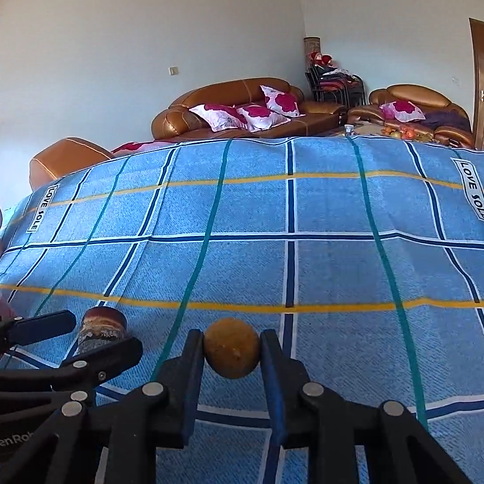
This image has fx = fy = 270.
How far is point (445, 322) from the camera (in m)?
0.139
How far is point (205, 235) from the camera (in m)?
0.255
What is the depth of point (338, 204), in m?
0.247
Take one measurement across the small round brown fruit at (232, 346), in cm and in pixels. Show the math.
True size ≈ 2.7 cm
Edge pixels: (232, 317), (232, 378)
Size in pixels = 378 − 317 = 61 px
